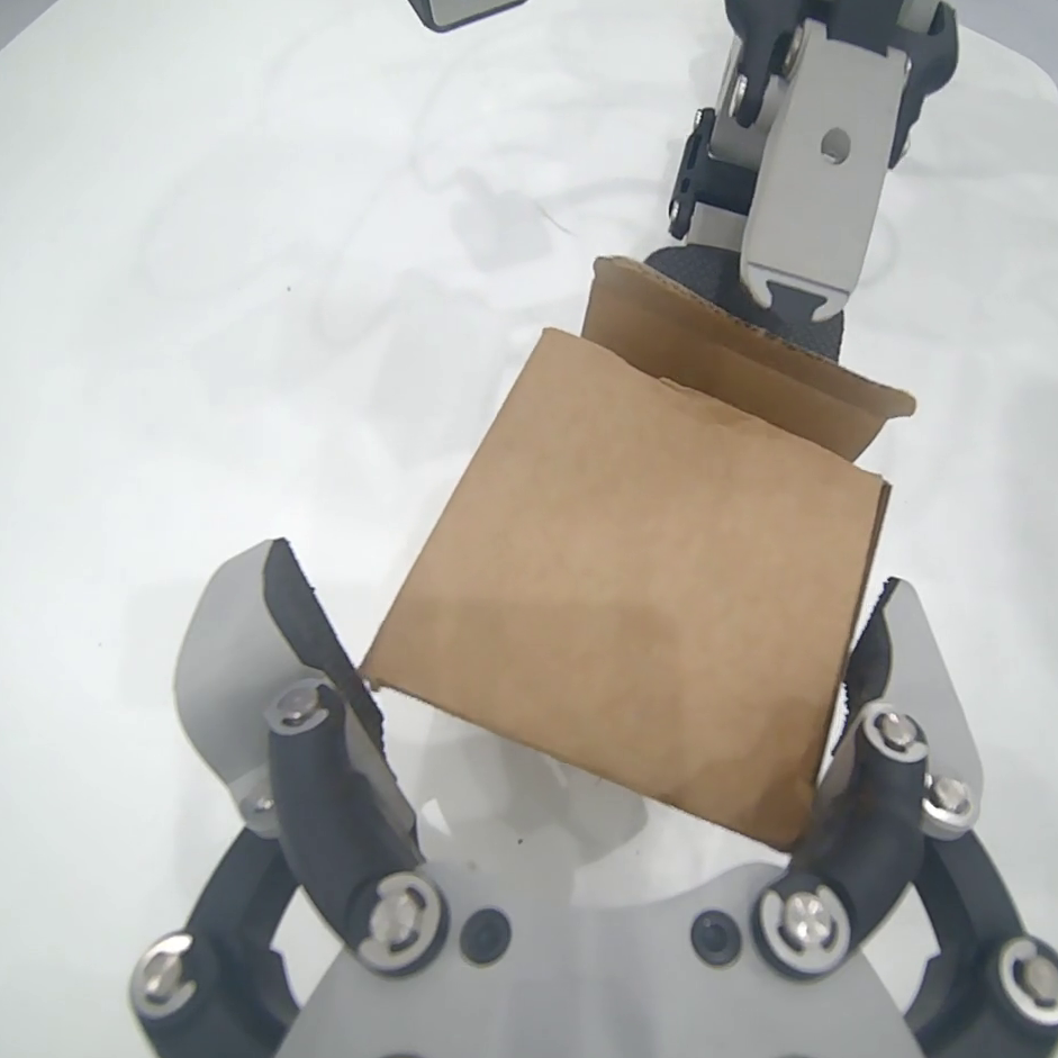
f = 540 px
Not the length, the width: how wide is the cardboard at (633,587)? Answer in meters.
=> 0.082
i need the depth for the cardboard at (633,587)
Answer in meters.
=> 0.101
